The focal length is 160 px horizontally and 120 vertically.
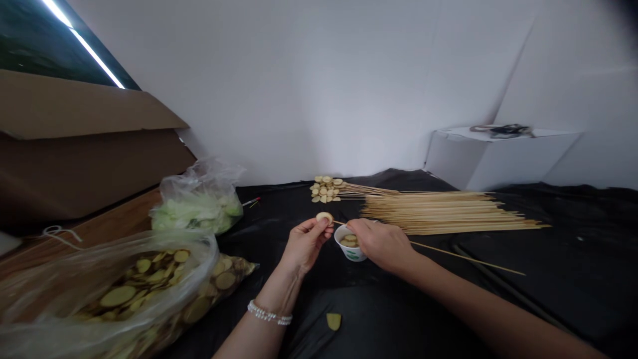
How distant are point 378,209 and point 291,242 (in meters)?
0.29

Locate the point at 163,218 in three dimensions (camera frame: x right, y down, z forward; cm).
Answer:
(-37.4, 11.3, 36.2)

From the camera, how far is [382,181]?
0.62m

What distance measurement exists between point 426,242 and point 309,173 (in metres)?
0.52

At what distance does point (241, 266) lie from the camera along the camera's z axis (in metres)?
0.33

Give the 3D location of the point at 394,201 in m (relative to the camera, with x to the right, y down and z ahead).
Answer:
(0.212, 0.078, 0.474)

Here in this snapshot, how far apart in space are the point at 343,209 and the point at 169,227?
0.43 meters

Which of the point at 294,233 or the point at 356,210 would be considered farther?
the point at 356,210

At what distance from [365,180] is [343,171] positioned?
0.364 feet

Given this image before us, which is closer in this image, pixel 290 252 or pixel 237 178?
pixel 290 252

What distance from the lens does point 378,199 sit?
1.690ft

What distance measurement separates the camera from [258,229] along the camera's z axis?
1.533 feet

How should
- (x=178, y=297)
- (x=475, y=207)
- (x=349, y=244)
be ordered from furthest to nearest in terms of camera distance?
1. (x=475, y=207)
2. (x=349, y=244)
3. (x=178, y=297)

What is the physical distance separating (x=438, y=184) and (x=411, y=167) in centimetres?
17.2

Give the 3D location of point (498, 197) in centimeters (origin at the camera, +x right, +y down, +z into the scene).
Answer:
(48.1, 5.7, 43.0)

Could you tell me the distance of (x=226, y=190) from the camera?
0.45 meters

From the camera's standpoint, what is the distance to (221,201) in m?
0.48

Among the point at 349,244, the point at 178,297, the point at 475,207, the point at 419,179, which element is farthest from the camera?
the point at 419,179

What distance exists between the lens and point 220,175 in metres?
0.44

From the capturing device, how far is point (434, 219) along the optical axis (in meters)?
0.40

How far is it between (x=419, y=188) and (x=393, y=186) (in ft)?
0.28

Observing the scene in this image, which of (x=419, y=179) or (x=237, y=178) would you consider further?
(x=419, y=179)

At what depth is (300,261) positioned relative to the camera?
24.8 centimetres
